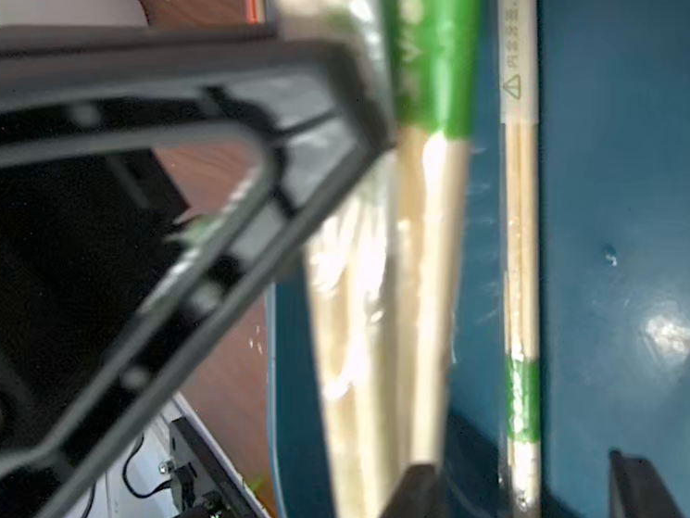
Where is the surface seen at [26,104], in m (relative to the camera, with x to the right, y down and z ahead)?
(-0.038, -0.019, 0.086)

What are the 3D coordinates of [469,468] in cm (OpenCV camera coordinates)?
(4.8, 7.1, 24.2)

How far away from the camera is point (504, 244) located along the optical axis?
20.7cm

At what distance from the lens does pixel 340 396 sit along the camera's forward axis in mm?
108

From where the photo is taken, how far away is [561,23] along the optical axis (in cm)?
17.1

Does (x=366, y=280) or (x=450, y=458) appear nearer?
(x=366, y=280)

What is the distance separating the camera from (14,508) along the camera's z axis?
107 mm

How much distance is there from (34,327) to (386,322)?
0.170 ft

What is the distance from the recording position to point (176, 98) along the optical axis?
0.09 meters

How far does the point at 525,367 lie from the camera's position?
0.663 feet

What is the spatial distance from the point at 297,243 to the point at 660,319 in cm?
11.9

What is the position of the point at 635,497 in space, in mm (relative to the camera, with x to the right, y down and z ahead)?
(40, 30, 84)

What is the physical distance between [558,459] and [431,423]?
0.12 metres

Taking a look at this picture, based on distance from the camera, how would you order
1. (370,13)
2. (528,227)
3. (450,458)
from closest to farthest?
(370,13)
(528,227)
(450,458)

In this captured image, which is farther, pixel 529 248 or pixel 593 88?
pixel 529 248

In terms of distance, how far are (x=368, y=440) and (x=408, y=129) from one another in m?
0.05

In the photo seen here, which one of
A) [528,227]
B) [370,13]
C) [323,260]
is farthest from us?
[528,227]

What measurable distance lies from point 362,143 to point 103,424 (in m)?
0.05

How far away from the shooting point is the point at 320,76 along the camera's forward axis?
79 mm

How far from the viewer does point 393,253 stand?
94 millimetres

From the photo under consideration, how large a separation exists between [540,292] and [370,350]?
114 mm

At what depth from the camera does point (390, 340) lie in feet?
0.33

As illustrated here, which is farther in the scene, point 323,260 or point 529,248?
point 529,248
